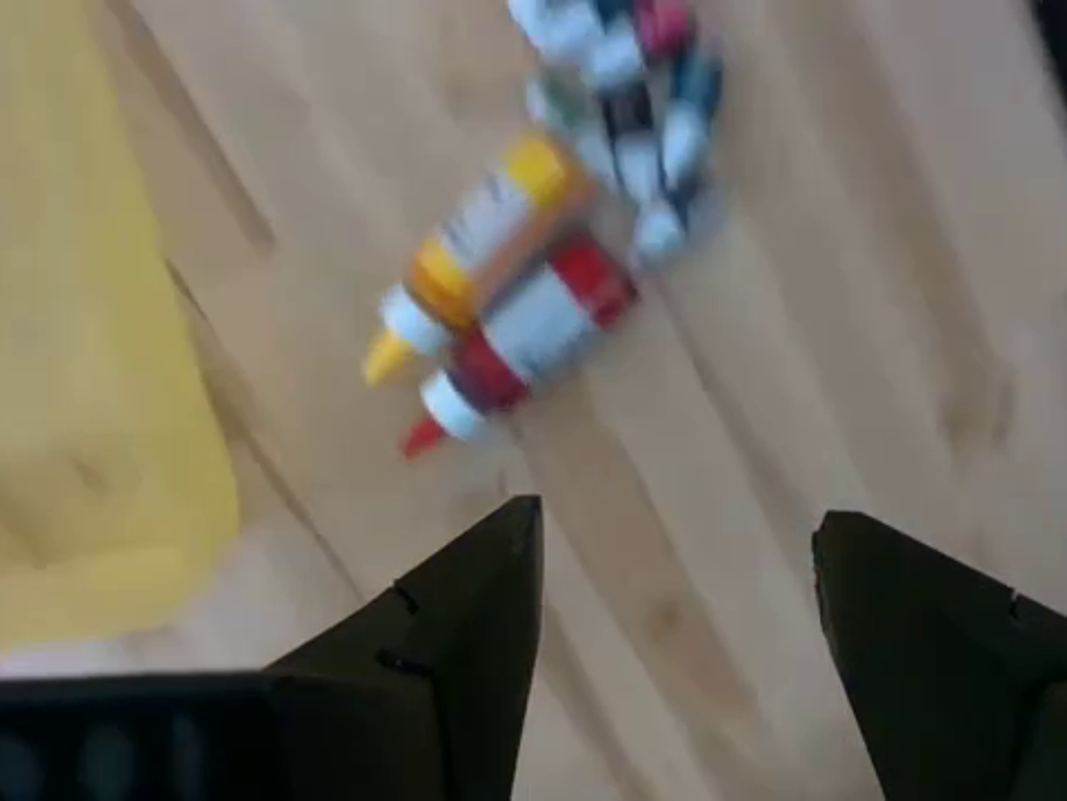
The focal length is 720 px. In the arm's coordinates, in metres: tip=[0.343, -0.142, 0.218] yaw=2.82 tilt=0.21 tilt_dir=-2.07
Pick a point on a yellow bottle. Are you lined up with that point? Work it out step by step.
Yellow bottle: at (474, 254)
Going straight down, the gripper lands at: (629, 382)
Offset right in the picture: about -0.060 m
Offset up in the picture: about 0.053 m
Picture right, in the arm's axes = (cos(yaw), sin(yaw)) = (cos(2.82), sin(2.82)) = (-0.949, 0.316)
Picture up, in the arm's axes = (-sin(yaw), cos(yaw)) = (-0.316, -0.949)
Move = offset right * picture right + offset up * picture up = -0.060 * (-0.949, 0.316) + 0.053 * (-0.316, -0.949) = (0.040, -0.069) m
Goal = tip + move = (0.343, -0.142) + (0.040, -0.069) = (0.383, -0.211) m
Length of the move = sqrt(0.040^2 + (-0.069)^2) = 0.080 m
Lined up (within 0.02 m)? 0.080 >= 0.02, so no
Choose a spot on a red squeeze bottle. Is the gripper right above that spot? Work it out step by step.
Red squeeze bottle: at (563, 308)
Going straight down, the gripper lands at: (629, 382)
Offset right in the picture: about -0.027 m
Offset up in the picture: about 0.033 m
Picture right, in the arm's axes = (cos(yaw), sin(yaw)) = (cos(2.82), sin(2.82)) = (-0.949, 0.316)
Picture up, in the arm's axes = (-sin(yaw), cos(yaw)) = (-0.316, -0.949)
Move = offset right * picture right + offset up * picture up = -0.027 * (-0.949, 0.316) + 0.033 * (-0.316, -0.949) = (0.015, -0.040) m
Goal = tip + move = (0.343, -0.142) + (0.015, -0.040) = (0.358, -0.182) m
Length of the move = sqrt(0.015^2 + (-0.040)^2) = 0.043 m
Lined up (within 0.02 m)? 0.043 >= 0.02, so no
